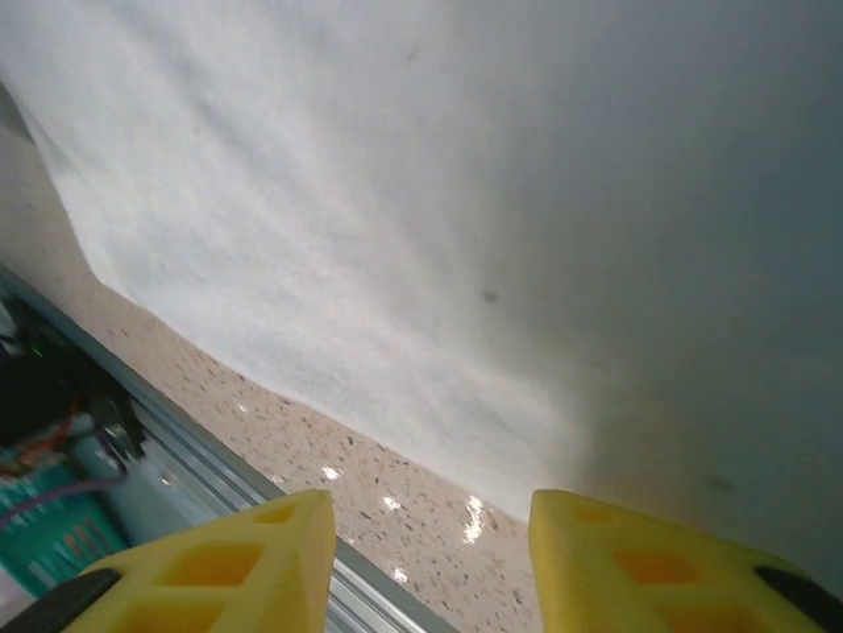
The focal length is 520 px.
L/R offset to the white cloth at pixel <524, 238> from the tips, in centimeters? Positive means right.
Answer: +1.7
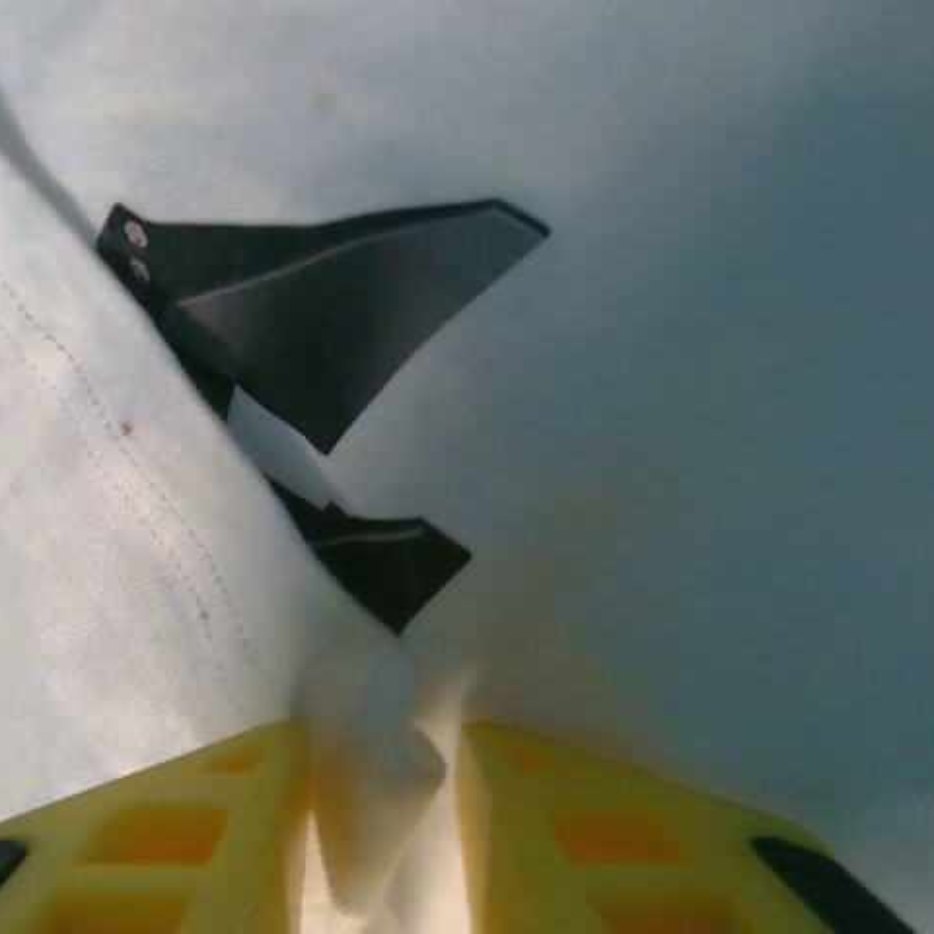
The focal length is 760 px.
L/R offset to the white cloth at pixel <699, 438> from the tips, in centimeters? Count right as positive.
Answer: +2.9
